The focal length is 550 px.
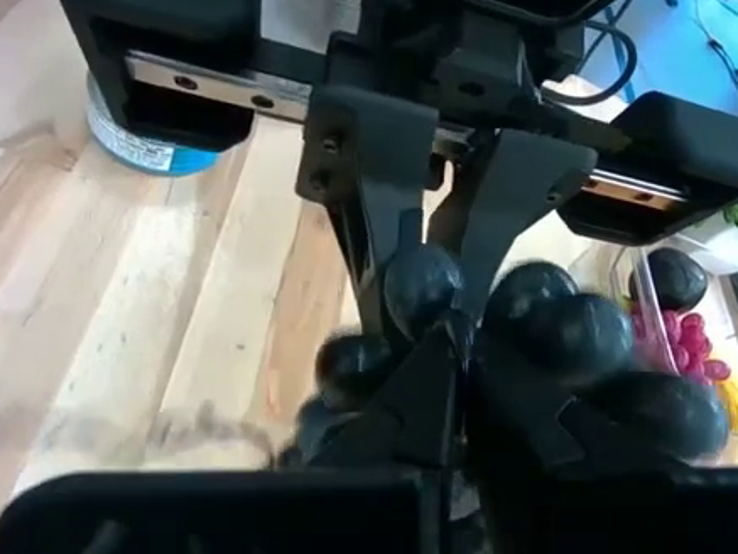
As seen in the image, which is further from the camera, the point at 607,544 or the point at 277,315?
the point at 277,315

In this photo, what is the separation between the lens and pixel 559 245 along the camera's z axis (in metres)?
0.492

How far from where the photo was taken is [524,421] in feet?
0.224

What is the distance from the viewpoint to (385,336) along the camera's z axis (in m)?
0.124

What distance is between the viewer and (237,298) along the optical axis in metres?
0.338

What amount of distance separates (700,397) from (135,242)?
0.305 m

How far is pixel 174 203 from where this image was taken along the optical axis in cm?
35.2

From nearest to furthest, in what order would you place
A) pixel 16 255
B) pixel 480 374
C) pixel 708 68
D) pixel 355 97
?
pixel 480 374, pixel 355 97, pixel 16 255, pixel 708 68

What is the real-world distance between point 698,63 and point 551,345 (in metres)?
4.045

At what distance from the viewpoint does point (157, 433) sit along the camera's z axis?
28.5 centimetres

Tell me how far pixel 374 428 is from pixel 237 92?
112mm

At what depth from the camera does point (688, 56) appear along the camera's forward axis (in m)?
3.291

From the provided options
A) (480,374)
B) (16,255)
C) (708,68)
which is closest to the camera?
(480,374)

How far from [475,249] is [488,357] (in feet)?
0.180

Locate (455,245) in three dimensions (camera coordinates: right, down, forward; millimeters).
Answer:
(23, -8, 145)

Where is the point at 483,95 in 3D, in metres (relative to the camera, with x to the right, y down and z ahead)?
(0.031, -0.048, 0.144)

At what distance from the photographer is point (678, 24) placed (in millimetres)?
3509

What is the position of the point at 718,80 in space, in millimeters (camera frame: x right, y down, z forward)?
(2247, -1265, 3306)

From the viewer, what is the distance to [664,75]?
116.65 inches

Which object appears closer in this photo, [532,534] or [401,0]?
[532,534]

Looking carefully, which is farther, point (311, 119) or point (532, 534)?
point (311, 119)

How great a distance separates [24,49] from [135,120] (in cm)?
26.5

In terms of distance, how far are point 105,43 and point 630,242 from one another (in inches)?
6.92
